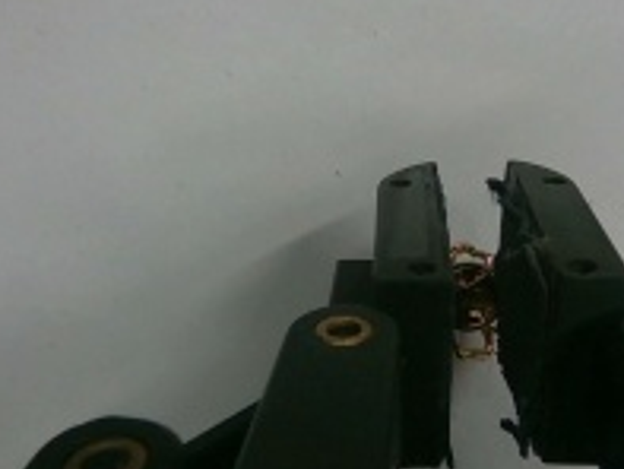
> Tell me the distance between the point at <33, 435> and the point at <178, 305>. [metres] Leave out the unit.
0.030
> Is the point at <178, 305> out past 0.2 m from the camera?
Nope.
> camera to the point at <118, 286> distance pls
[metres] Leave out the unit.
0.129
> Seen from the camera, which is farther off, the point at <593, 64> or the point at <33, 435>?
point at <593, 64>
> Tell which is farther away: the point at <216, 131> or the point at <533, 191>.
point at <216, 131>
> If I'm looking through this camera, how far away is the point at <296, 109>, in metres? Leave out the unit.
0.142
